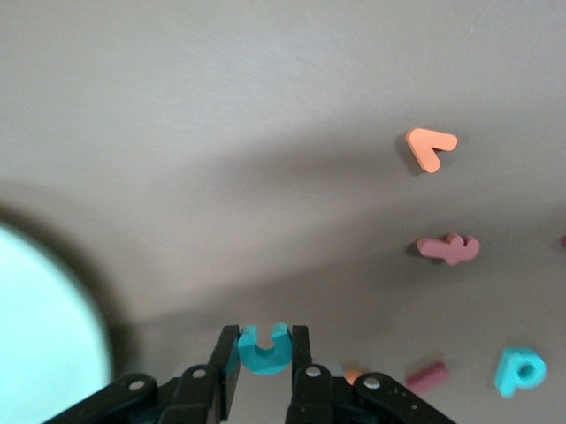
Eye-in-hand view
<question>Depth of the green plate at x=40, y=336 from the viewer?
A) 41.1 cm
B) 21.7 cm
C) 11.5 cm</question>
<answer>B) 21.7 cm</answer>
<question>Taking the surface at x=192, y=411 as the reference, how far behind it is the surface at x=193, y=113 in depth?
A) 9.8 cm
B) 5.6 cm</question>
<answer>A) 9.8 cm</answer>
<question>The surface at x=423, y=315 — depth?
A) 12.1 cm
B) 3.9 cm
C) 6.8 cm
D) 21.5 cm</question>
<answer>D) 21.5 cm</answer>
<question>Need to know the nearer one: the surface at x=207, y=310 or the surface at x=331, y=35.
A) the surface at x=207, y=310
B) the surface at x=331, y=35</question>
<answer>B) the surface at x=331, y=35</answer>
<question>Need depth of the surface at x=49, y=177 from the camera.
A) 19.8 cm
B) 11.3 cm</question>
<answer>A) 19.8 cm</answer>
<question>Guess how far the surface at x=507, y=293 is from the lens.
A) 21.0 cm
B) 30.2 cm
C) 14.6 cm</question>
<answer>A) 21.0 cm</answer>
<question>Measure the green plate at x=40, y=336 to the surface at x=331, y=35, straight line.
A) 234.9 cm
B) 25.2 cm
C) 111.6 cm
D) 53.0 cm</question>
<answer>B) 25.2 cm</answer>
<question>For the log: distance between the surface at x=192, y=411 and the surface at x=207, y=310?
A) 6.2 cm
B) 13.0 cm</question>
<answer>B) 13.0 cm</answer>
